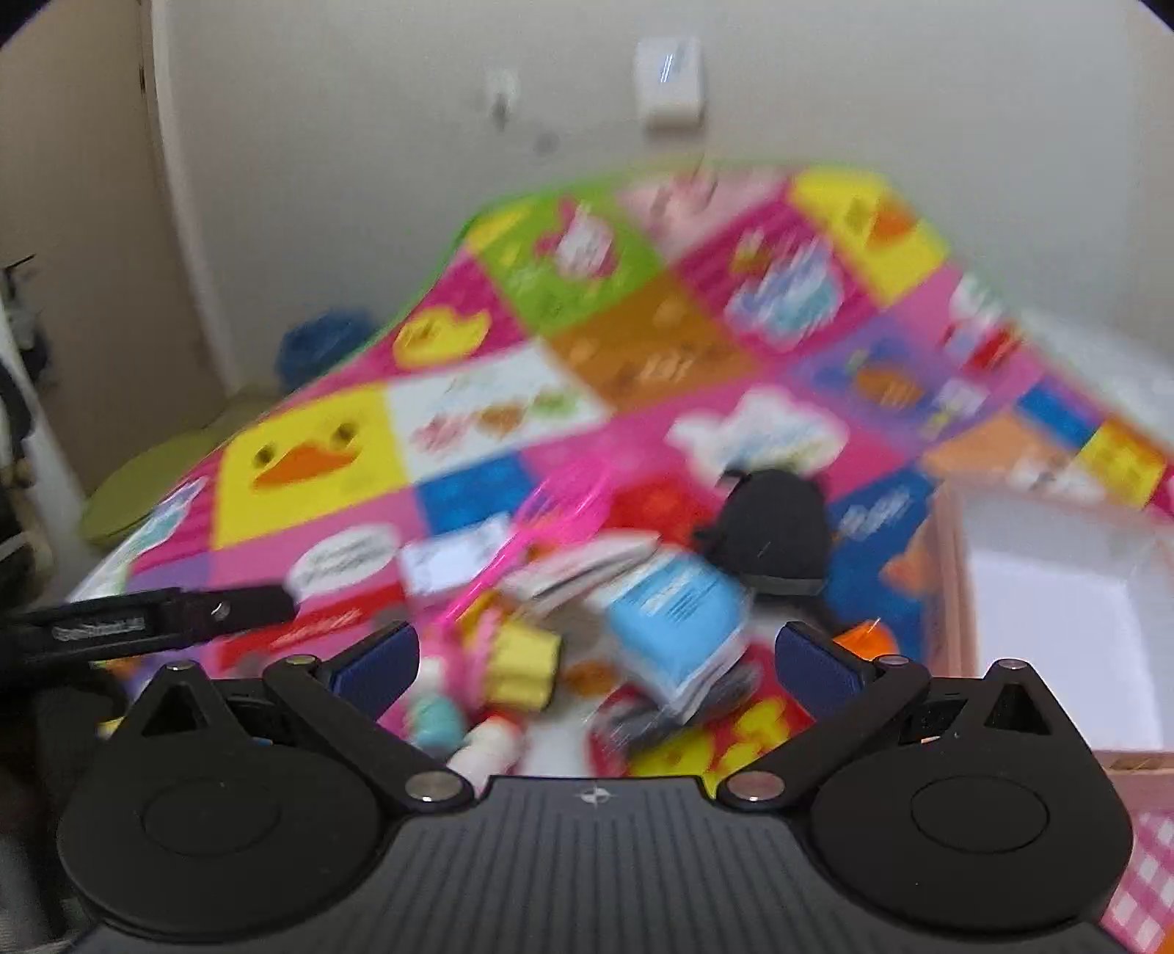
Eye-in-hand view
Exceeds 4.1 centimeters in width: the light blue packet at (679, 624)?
yep
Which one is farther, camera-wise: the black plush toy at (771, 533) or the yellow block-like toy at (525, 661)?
The farther one is the black plush toy.
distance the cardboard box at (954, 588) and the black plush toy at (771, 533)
11.1 centimeters or so.
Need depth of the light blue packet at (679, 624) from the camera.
The light blue packet at (679, 624) sits about 25.5 centimeters away.
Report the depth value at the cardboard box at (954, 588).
Around 24.2 centimeters.
